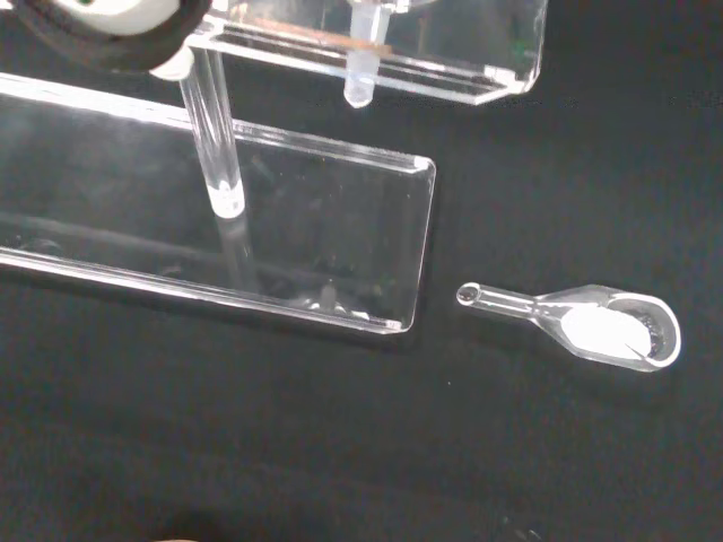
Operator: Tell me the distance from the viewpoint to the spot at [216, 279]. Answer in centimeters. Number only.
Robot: 33.2
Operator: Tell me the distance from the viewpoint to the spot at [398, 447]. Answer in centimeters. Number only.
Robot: 31.4
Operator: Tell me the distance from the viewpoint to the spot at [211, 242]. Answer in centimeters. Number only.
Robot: 33.9
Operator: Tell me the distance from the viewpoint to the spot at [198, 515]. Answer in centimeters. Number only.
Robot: 29.6
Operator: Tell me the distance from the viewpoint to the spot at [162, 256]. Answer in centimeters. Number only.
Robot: 33.3
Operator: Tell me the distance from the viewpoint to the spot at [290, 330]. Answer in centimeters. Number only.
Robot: 32.8
